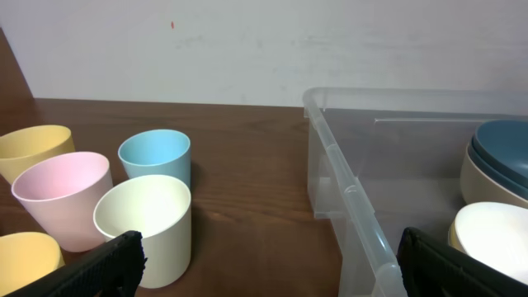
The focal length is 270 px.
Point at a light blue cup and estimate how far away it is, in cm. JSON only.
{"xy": [154, 152], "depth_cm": 33.8}
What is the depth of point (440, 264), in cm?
7.3
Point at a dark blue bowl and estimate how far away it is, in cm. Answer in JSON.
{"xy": [493, 174], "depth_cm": 27.3}
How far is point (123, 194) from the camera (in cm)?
24.6
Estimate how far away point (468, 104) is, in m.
0.341
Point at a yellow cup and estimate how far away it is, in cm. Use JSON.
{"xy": [39, 143], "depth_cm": 32.7}
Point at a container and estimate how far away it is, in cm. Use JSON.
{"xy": [391, 135], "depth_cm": 35.5}
